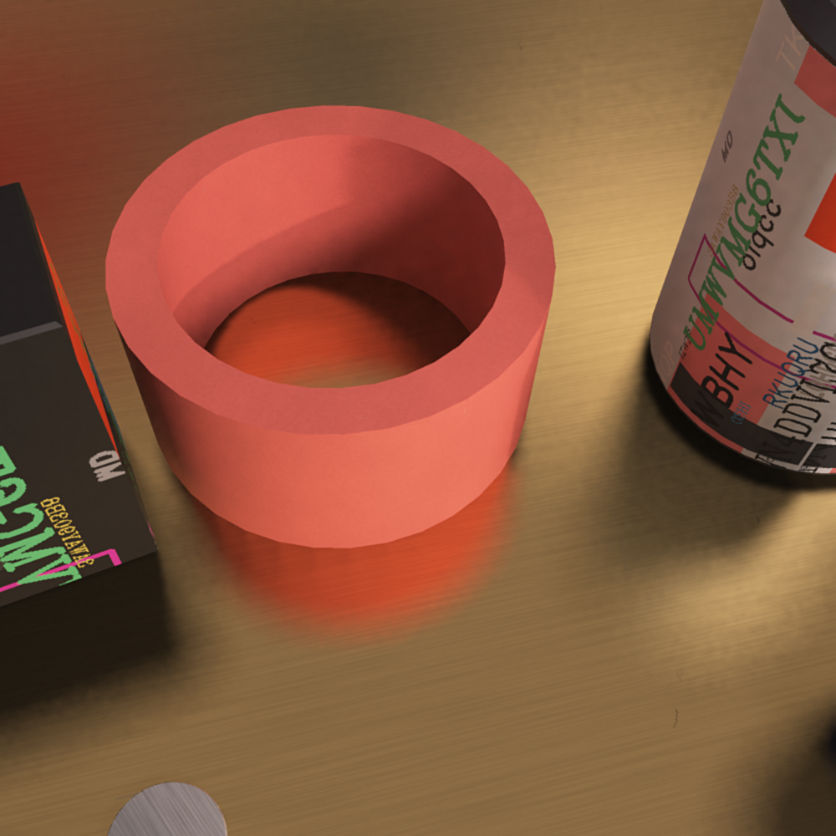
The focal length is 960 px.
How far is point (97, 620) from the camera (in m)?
0.213
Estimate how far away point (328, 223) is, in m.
0.258
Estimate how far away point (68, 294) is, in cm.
26.5
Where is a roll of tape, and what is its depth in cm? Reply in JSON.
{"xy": [320, 220], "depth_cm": 25.6}
